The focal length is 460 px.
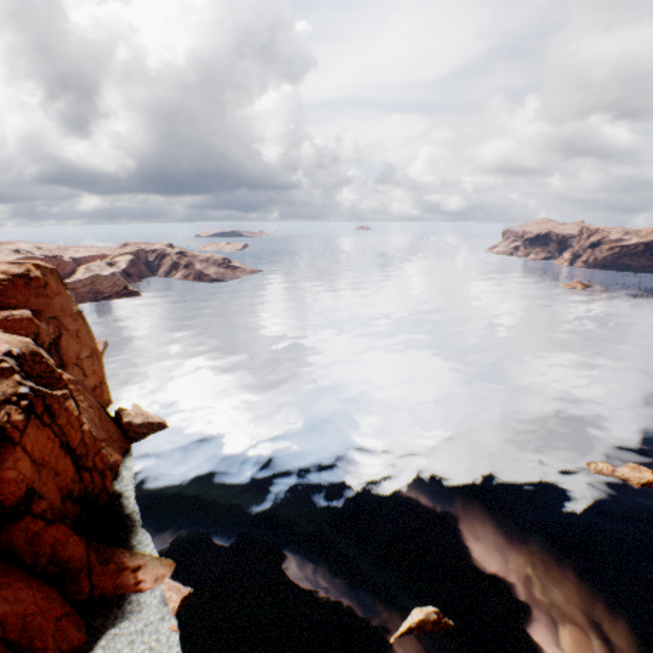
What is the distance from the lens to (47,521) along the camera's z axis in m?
29.8

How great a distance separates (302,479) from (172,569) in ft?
48.7

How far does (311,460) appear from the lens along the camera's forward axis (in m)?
48.0

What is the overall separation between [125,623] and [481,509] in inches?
1158

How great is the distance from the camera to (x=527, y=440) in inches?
2075

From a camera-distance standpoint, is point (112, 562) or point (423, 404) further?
point (423, 404)

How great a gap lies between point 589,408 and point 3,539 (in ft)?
208

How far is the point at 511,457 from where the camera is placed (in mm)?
49159

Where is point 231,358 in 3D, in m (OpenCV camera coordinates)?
(-16.48, 5.74, 77.88)

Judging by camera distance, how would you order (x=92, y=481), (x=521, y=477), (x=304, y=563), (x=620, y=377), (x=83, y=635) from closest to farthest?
(x=83, y=635), (x=304, y=563), (x=92, y=481), (x=521, y=477), (x=620, y=377)

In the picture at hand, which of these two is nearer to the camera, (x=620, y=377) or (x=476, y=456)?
(x=476, y=456)

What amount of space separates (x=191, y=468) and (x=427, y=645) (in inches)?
1071

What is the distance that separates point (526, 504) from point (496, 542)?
21.0 ft

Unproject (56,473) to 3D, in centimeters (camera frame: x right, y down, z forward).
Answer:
(-2014, 1101, 3316)

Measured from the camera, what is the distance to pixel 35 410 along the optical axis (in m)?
32.1

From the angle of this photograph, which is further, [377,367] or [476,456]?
[377,367]

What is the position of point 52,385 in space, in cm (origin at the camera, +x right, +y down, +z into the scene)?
(-2241, 494, 3638)

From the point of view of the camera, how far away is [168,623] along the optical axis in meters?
29.0

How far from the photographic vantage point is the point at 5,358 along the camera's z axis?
1287 inches

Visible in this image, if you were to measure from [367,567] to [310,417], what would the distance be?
80.8ft

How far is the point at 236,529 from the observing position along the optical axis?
37.7 meters

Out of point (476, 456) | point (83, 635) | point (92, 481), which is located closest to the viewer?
point (83, 635)

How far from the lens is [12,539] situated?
27991 millimetres
